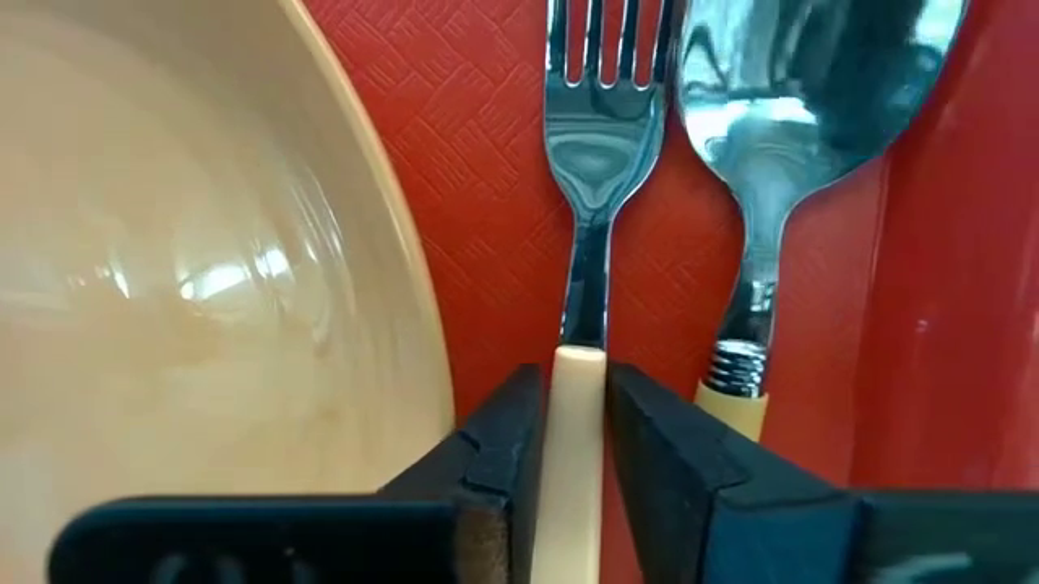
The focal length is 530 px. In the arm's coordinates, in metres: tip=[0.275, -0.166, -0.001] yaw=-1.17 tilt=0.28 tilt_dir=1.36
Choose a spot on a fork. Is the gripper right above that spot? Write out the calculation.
Fork: pixel (604, 148)
Spot straight below the gripper: (575, 382)
Gap right in the image: about 0.005 m
Gap up in the image: about 0.048 m
Image right, in the arm's axes = (cos(yaw), sin(yaw)) = (cos(-1.17), sin(-1.17)) = (0.390, -0.921)
Image up, in the arm's axes = (-sin(yaw), cos(yaw)) = (0.921, 0.390)
Move = gap right * image right + gap up * image up = 0.005 * (0.390, -0.921) + 0.048 * (0.921, 0.390) = (0.046, 0.014) m
Target = tip + move = (0.275, -0.166) + (0.046, 0.014) = (0.321, -0.152) m
Distance to move = sqrt(0.046^2 + 0.014^2) = 0.048 m
Lined up (within 0.02 m)? 0.048 >= 0.02, so no
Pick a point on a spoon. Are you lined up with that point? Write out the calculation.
Spoon: pixel (796, 114)
Spot straight below the gripper: (575, 382)
Gap right in the image: about 0.039 m
Gap up in the image: about 0.054 m
Image right, in the arm's axes = (cos(yaw), sin(yaw)) = (cos(-1.17), sin(-1.17)) = (0.390, -0.921)
Image up, in the arm's axes = (-sin(yaw), cos(yaw)) = (0.921, 0.390)
Move = gap right * image right + gap up * image up = 0.039 * (0.390, -0.921) + 0.054 * (0.921, 0.390) = (0.065, -0.015) m
Target = tip + move = (0.275, -0.166) + (0.065, -0.015) = (0.340, -0.181) m
Distance to move = sqrt(0.065^2 + (-0.015)^2) = 0.067 m
Lined up (within 0.02 m)? 0.067 >= 0.02, so no
